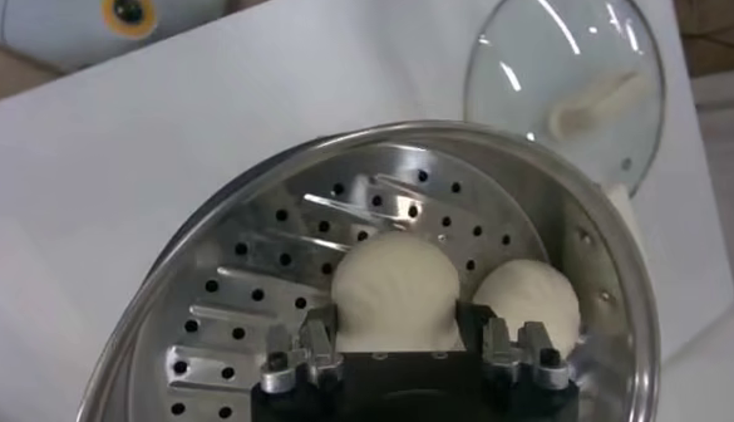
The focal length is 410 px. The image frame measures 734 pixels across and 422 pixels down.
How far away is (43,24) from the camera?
2.472ft

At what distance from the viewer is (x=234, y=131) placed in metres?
0.362

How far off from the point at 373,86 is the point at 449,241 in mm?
195

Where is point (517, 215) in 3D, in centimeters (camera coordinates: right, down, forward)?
(10.4, 0.3, 28.3)

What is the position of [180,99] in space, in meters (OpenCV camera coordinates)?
(-0.155, -0.092, 0.348)

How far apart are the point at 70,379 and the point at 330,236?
0.267 m

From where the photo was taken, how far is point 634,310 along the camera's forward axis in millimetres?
239

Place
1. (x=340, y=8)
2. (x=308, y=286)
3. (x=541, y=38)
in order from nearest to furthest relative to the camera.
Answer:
(x=308, y=286)
(x=340, y=8)
(x=541, y=38)

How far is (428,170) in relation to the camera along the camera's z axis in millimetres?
256

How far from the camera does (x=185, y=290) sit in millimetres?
217

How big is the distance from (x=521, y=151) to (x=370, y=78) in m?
0.235

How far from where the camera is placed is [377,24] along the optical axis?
398 millimetres

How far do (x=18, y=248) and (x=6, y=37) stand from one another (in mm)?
649

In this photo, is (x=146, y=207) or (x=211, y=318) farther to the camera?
(x=146, y=207)

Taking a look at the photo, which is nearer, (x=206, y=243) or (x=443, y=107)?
(x=206, y=243)

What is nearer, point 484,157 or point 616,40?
point 484,157

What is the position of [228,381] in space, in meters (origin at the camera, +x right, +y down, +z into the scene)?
(-0.077, 0.095, 0.231)

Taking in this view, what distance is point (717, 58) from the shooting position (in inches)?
49.68

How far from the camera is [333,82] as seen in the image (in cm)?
38.7

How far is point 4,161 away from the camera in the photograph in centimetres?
31.4

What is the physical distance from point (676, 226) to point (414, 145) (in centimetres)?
50.9

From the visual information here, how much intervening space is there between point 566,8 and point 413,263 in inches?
15.89

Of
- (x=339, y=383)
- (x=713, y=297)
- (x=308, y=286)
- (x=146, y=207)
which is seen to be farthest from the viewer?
(x=713, y=297)
